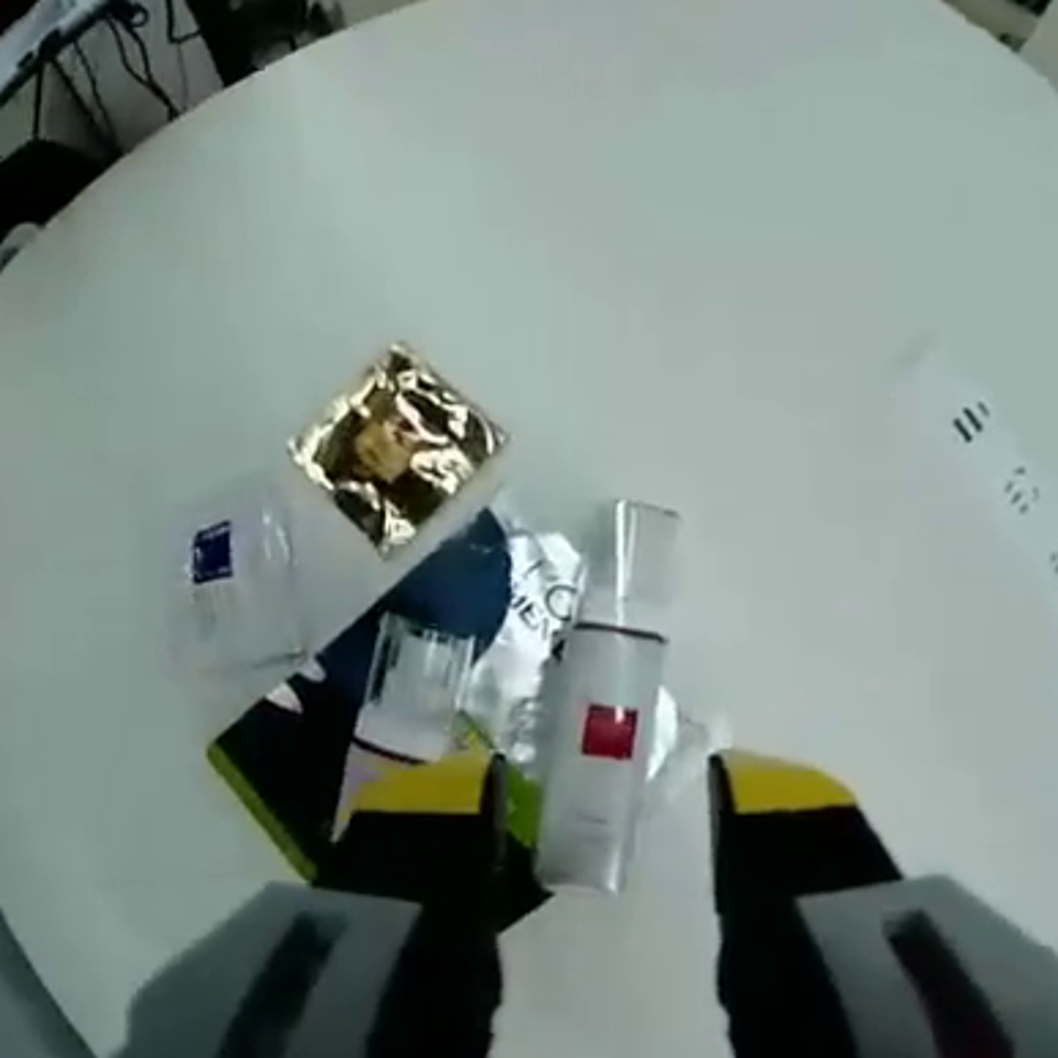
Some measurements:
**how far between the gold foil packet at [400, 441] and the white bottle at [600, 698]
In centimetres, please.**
It comes to 11.8 centimetres.

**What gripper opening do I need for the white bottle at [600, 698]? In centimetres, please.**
Approximately 3.1 centimetres.

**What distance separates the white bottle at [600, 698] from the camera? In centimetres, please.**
It's roughly 15.4 centimetres from the lens.

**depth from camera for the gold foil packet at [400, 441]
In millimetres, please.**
The camera is 203 millimetres from the gold foil packet at [400, 441].

